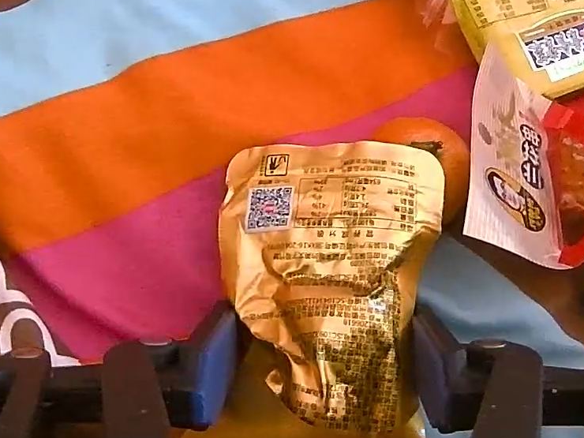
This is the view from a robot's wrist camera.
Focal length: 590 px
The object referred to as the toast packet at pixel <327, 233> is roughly 0.072 m long.
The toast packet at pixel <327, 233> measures 0.050 m across.
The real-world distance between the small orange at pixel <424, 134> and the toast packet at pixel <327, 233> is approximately 0.048 m.
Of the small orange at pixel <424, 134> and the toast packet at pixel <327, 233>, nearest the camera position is the toast packet.
